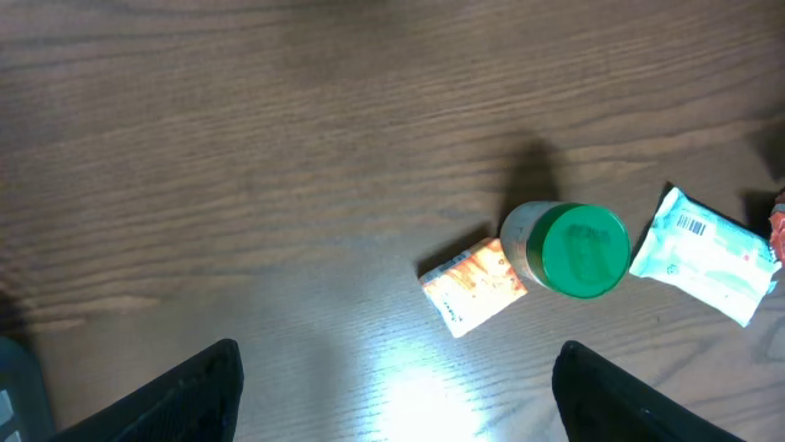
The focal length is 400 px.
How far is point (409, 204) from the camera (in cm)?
34.1
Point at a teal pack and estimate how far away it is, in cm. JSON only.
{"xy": [704, 255], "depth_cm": 35.1}
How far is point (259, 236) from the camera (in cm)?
33.0
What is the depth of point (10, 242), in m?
0.309
